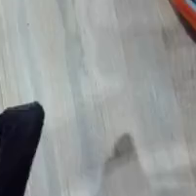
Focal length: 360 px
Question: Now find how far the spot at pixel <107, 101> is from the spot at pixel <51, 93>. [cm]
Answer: Approximately 6.9 centimetres

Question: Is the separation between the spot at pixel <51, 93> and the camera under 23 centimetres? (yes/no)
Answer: No

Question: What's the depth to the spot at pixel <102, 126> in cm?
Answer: Approximately 39.5 centimetres

